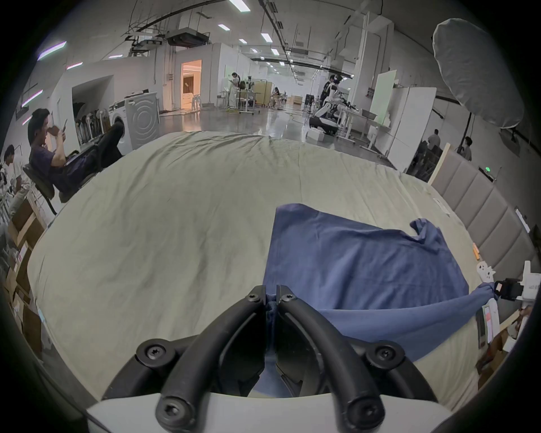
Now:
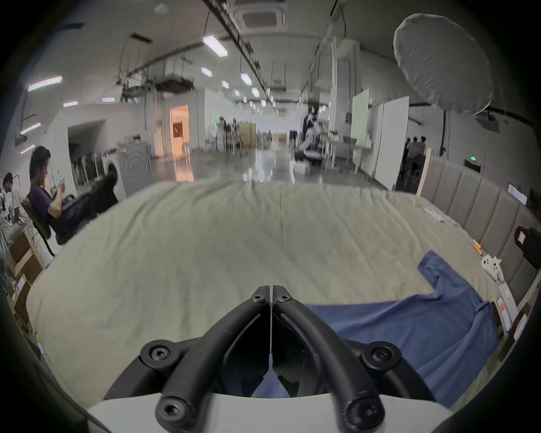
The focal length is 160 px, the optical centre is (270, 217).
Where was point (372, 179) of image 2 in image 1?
[384, 158]
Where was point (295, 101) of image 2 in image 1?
[316, 66]
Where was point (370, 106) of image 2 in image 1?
[395, 86]
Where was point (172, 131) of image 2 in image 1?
[182, 85]
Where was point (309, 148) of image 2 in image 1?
[325, 116]
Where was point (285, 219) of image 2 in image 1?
[303, 177]
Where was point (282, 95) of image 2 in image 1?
[303, 58]
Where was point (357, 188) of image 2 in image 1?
[372, 162]
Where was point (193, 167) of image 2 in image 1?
[202, 122]
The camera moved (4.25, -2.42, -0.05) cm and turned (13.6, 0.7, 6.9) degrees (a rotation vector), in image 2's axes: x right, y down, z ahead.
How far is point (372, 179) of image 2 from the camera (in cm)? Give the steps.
In image 1: (384, 158)
Lens distortion: too large to triangulate
Depth ≈ 309.0 cm
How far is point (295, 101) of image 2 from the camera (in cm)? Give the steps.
In image 1: (316, 66)
Lens distortion: too large to triangulate
Depth ≈ 592.0 cm
